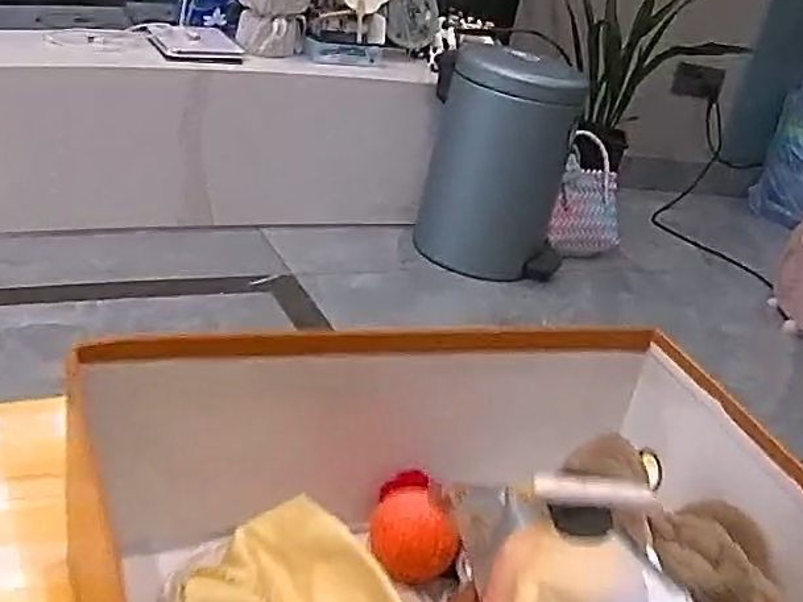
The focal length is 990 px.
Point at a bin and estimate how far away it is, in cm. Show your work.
Position in the image: (500, 164)
Opposite edges: (481, 280), (519, 47)
Span in the image = sqrt((519 - 481)**2 + (280 - 47)**2) = 236 px
Physical span ~ 42.7 cm
Depth = focal length * physical span / span in the image = 990 * 42.7 / 236 = 179.1 cm
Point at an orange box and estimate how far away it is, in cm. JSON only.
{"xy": [98, 506], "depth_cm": 28.9}
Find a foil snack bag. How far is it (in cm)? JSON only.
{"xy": [572, 598], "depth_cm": 28.8}
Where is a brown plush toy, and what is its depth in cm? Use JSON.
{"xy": [717, 572], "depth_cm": 36.9}
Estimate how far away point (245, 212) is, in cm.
172.5
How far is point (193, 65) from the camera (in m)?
1.526
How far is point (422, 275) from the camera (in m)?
1.754
